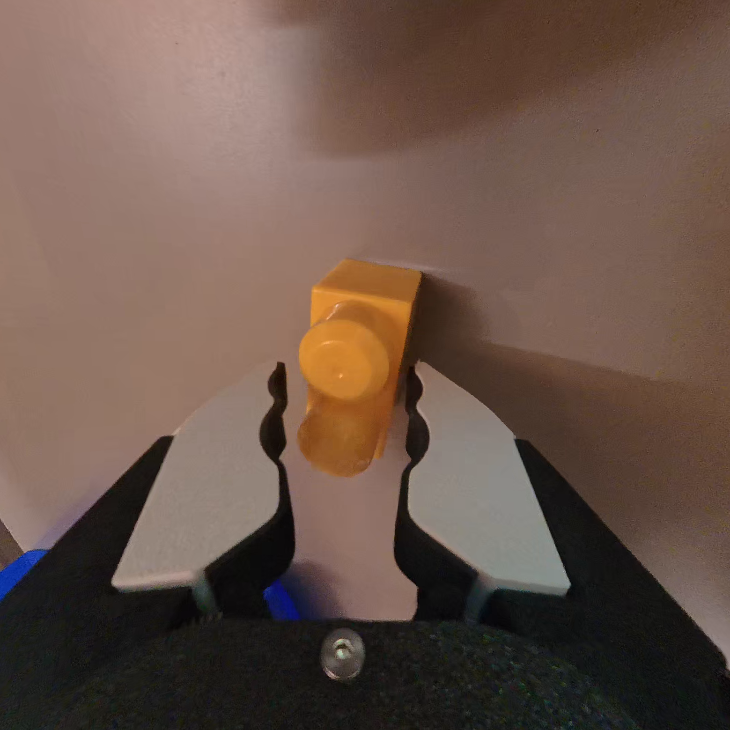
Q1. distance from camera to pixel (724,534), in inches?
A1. Estimated at 6.7 inches.

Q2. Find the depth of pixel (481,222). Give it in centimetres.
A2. Roughly 13.6 centimetres.

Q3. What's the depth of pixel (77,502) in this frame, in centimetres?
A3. Pixel (77,502) sits about 27.6 centimetres away.

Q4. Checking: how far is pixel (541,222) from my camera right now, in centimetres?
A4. 13.3 centimetres or so.

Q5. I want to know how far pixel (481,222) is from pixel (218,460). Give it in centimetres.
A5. Straight line: 11.5 centimetres.

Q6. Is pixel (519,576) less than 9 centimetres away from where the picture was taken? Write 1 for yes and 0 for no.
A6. 1

